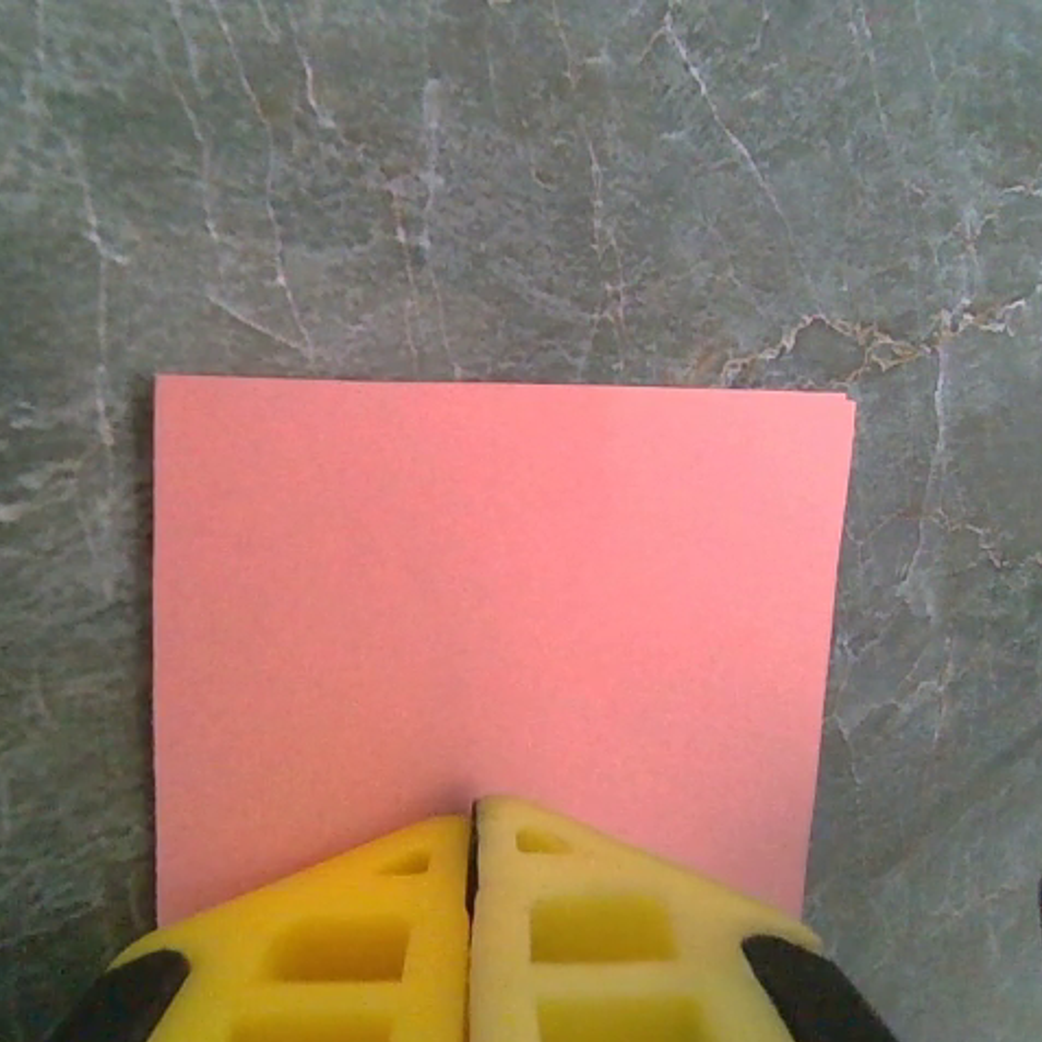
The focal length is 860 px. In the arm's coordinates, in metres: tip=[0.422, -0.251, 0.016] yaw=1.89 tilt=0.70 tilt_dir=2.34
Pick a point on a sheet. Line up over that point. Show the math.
Sheet: pixel (503, 593)
Where the gripper would land: (477, 841)
Gap right in the image: about 0.003 m
Gap up in the image: about 0.028 m
Image right, in the arm's axes = (cos(yaw), sin(yaw)) = (cos(1.89), sin(1.89)) = (-0.314, 0.949)
Image up, in the arm's axes = (-sin(yaw), cos(yaw)) = (-0.949, -0.314)
Move = gap right * image right + gap up * image up = 0.003 * (-0.314, 0.949) + 0.028 * (-0.949, -0.314) = (-0.028, -0.006) m
Target = tip + move = (0.422, -0.251) + (-0.028, -0.006) = (0.394, -0.257) m
Distance to move = sqrt((-0.028)^2 + (-0.006)^2) = 0.029 m
Lined up before the move (within 0.02 m)? 0.029 >= 0.02, so no
